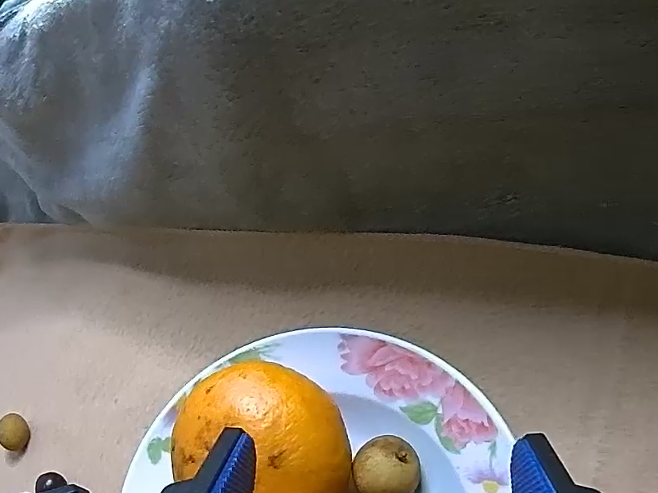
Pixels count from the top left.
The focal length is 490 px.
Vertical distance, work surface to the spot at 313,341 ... 1.0in.
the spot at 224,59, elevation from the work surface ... 4.9in.
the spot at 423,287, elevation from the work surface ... 0.0in.
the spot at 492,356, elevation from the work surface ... 0.0in.
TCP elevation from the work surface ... 3.0in.
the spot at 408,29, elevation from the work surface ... 4.8in.
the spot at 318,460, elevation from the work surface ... 1.9in.
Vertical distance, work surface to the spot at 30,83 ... 5.7in.
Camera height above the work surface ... 8.0in.
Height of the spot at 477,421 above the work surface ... 1.0in.
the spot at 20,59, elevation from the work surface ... 6.3in.
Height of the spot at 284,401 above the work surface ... 2.2in.
